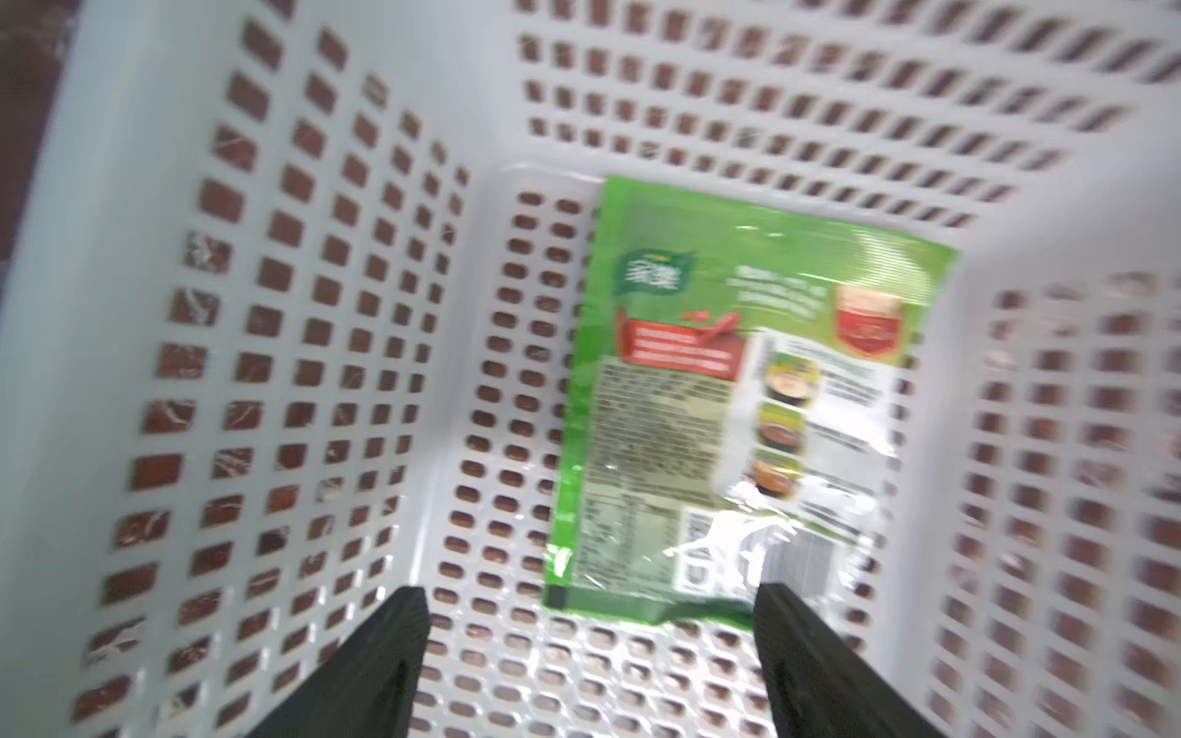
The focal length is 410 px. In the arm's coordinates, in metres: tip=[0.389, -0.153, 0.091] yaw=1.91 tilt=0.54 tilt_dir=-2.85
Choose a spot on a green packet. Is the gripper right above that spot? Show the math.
Green packet: at (752, 313)
Spot straight below the gripper: (585, 523)
Offset right in the picture ≈ 0.061 m
Offset up in the picture ≈ 0.072 m
Picture right, in the arm's axes = (cos(yaw), sin(yaw)) = (cos(1.91), sin(1.91)) = (-0.333, 0.943)
Picture up, in the arm's axes = (-sin(yaw), cos(yaw)) = (-0.943, -0.333)
Move = offset right * picture right + offset up * picture up = 0.061 * (-0.333, 0.943) + 0.072 * (-0.943, -0.333) = (-0.088, 0.034) m
Goal = tip + move = (0.389, -0.153) + (-0.088, 0.034) = (0.301, -0.119) m
Length of the move = sqrt((-0.088)^2 + 0.034^2) = 0.094 m
Lined up (within 0.02 m)? 0.094 >= 0.02, so no
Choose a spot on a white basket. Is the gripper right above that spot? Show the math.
White basket: at (969, 124)
Spot straight below the gripper: (585, 523)
Offset right in the picture ≈ 0.110 m
Offset up in the picture ≈ 0.115 m
Picture right, in the arm's axes = (cos(yaw), sin(yaw)) = (cos(1.91), sin(1.91)) = (-0.333, 0.943)
Picture up, in the arm's axes = (-sin(yaw), cos(yaw)) = (-0.943, -0.333)
Move = offset right * picture right + offset up * picture up = 0.110 * (-0.333, 0.943) + 0.115 * (-0.943, -0.333) = (-0.145, 0.065) m
Goal = tip + move = (0.389, -0.153) + (-0.145, 0.065) = (0.244, -0.088) m
Length of the move = sqrt((-0.145)^2 + 0.065^2) = 0.159 m
Lined up (within 0.02 m)? 0.159 >= 0.02, so no
